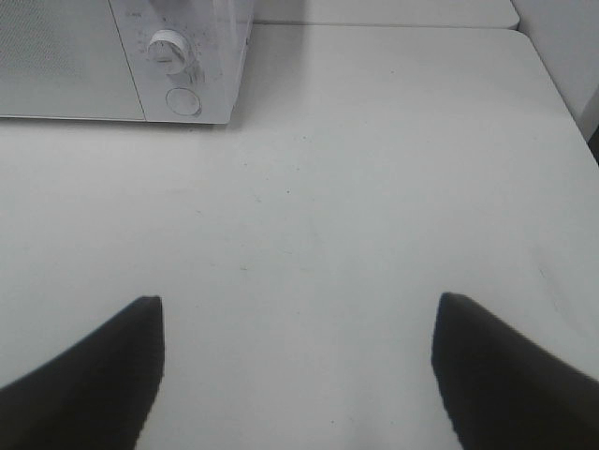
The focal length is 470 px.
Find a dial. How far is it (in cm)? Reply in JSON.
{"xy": [169, 49], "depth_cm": 43.1}
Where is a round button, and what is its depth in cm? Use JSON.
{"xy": [182, 100], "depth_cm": 49.6}
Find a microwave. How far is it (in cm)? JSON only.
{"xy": [103, 60], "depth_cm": 46.3}
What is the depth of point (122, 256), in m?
0.426
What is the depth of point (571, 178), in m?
0.497
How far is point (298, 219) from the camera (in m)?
0.454
